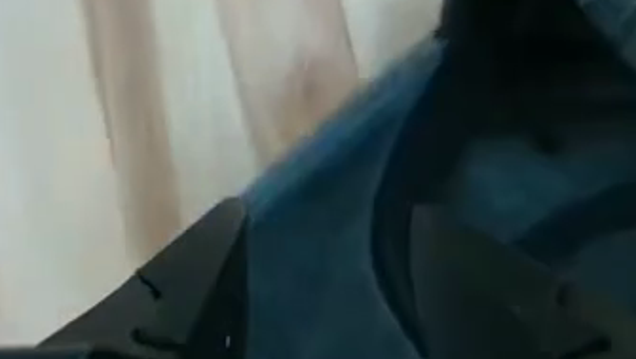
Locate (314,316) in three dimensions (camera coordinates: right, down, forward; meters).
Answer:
(-0.002, 0.046, 0.215)

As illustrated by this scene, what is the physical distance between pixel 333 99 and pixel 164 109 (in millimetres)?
60

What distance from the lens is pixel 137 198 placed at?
0.21 m

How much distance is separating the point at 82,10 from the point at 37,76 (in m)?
0.03

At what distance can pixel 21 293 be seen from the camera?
0.21m

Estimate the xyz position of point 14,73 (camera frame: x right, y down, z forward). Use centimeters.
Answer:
(-10.6, -3.7, 20.4)

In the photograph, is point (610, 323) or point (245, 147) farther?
point (245, 147)

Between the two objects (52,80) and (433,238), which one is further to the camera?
(52,80)

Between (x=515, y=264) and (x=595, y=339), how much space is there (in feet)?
0.06

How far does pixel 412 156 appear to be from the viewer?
209 mm

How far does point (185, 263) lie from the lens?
79 mm

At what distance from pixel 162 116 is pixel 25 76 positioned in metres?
0.05

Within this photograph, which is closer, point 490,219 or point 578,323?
point 578,323

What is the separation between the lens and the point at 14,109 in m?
0.20

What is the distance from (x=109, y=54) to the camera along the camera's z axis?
20.8 cm

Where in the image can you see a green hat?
(598,40)

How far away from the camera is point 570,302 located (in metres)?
0.07

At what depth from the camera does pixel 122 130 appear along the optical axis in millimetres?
210
